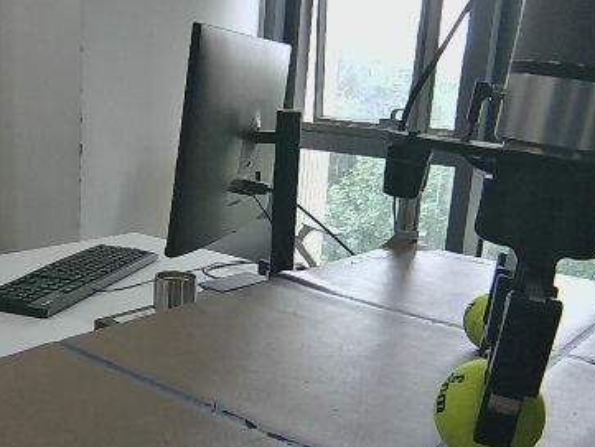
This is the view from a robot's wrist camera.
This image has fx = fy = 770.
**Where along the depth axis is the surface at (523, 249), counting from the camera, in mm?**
Maybe 404 mm.

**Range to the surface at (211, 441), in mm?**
I'd estimate 603 mm.

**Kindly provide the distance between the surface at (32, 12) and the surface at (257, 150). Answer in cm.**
I'd say 144.0 cm.

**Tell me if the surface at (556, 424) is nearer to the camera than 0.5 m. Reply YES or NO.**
NO

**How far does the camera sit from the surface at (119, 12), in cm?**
Maybe 246.7 cm.

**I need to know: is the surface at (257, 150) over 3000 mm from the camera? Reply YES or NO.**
NO

